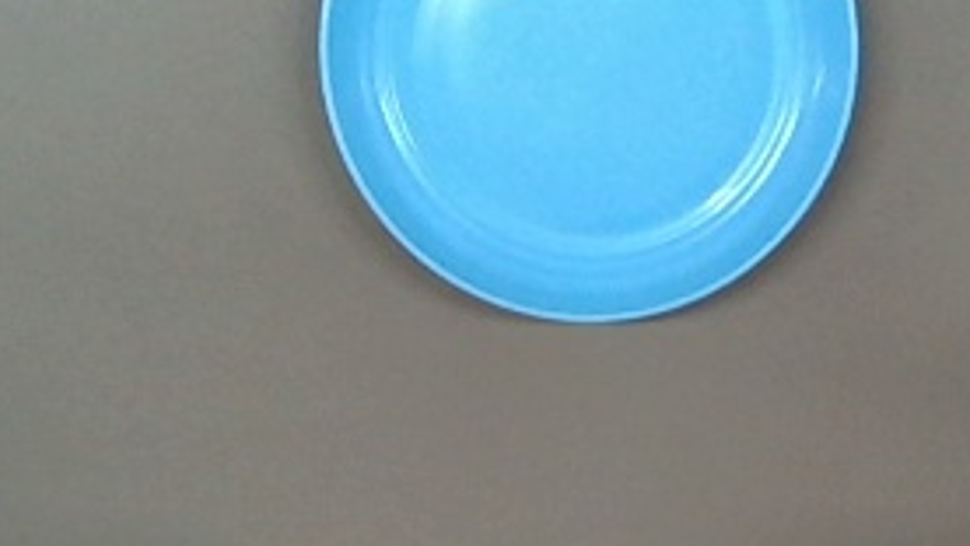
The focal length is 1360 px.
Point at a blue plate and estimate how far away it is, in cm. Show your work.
Position in the image: (593, 36)
Opposite edges: (323, 47), (856, 47)
Span in pixels = 856 - 323 = 533 px
True span: about 19.8 cm
Depth = focal length * true span / span in pixels = 1360 * 19.8 / 533 = 50.5 cm
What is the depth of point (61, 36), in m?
0.523
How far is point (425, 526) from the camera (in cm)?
56.3
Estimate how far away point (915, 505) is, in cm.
55.7
